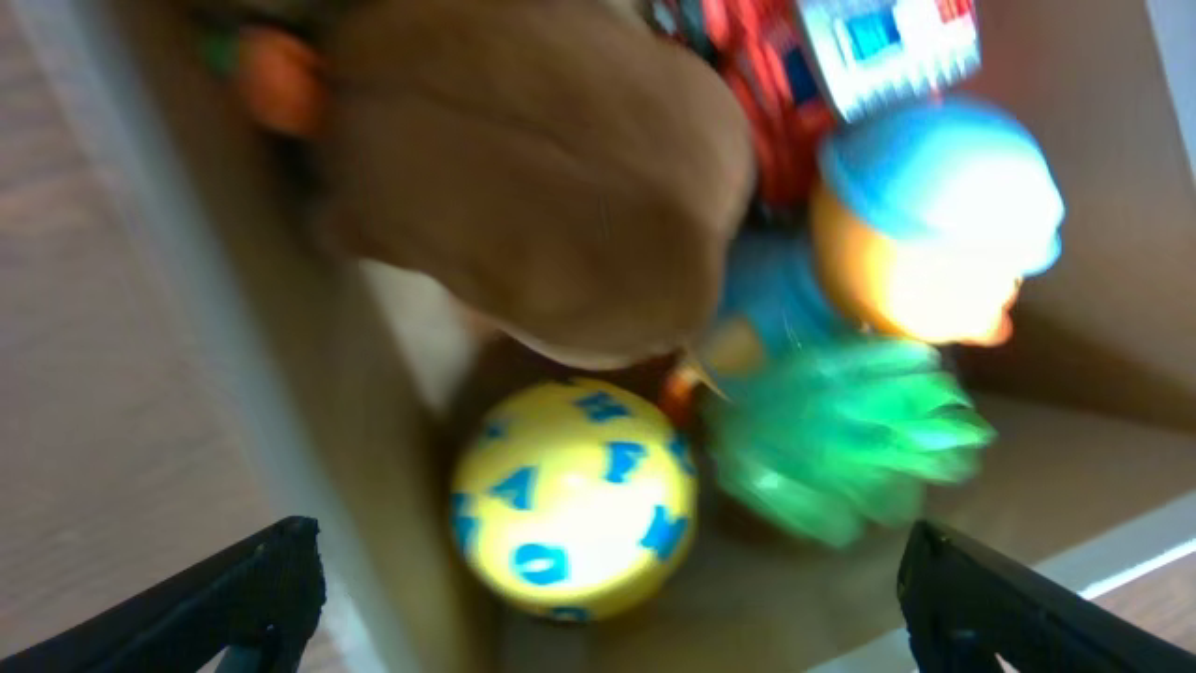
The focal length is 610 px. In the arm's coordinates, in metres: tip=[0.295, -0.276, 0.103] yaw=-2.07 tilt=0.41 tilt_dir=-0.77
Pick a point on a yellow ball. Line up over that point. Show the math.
Yellow ball: pixel (574, 485)
Spot straight below the gripper: (572, 463)
Error right in the image ≈ 0.001 m
Error up in the image ≈ -0.005 m
Image right, in the arm's axes = (cos(yaw), sin(yaw)) = (cos(-2.07), sin(-2.07)) = (-0.479, -0.878)
Image up, in the arm's axes = (-sin(yaw), cos(yaw)) = (0.878, -0.479)
Move = error right × image right + error up × image up = 0.001 × (-0.479, -0.878) + (-0.005) × (0.878, -0.479) = (-0.005, 0.002) m
Goal = tip + move = (0.295, -0.276) + (-0.005, 0.002) = (0.290, -0.274) m
Distance to move = √((-0.005)² + 0.002²) = 0.005 m
Lined up before the move (within 0.02 m)? 0.005 < 0.02, so yes
